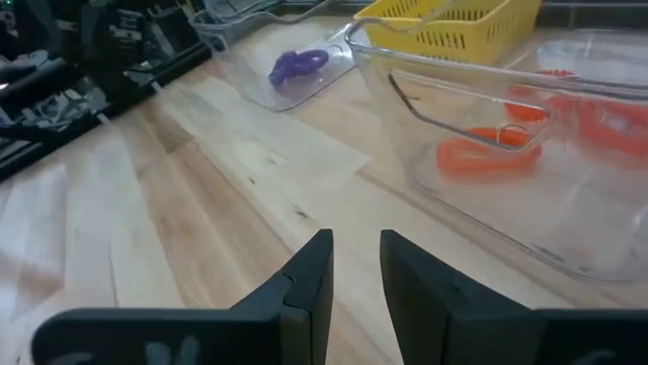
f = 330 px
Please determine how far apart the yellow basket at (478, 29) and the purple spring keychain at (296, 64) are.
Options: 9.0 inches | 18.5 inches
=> 9.0 inches
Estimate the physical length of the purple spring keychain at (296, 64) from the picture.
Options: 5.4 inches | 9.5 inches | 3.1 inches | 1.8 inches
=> 3.1 inches
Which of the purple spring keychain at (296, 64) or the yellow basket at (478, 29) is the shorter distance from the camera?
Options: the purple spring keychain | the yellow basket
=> the yellow basket
